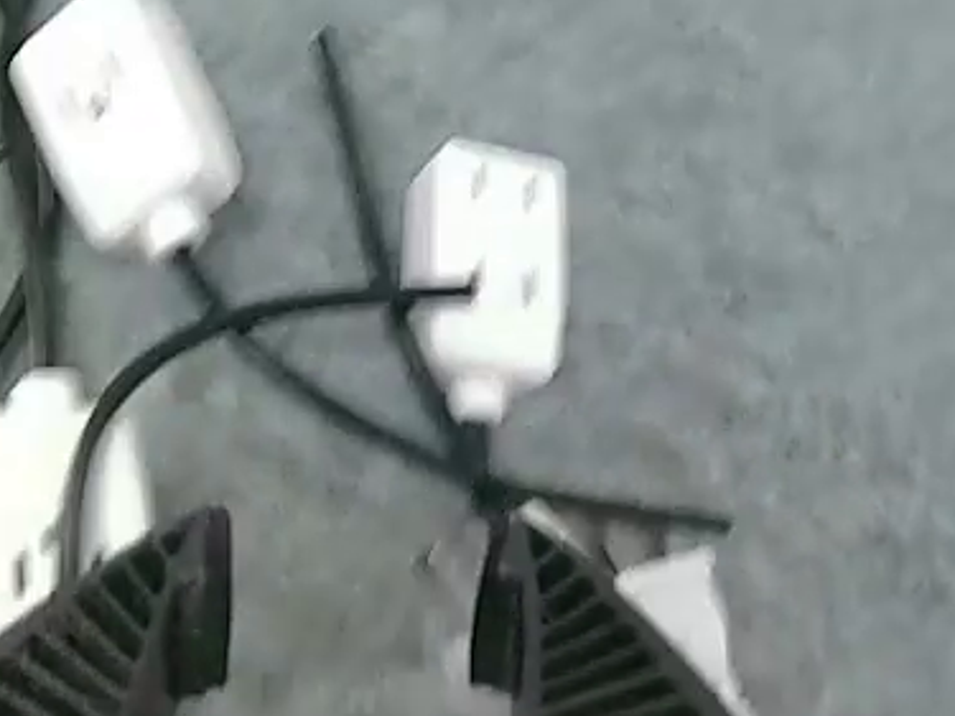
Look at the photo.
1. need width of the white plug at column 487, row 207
I'd put it at 3.3 centimetres.
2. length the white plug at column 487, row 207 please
6.0 centimetres, roughly.
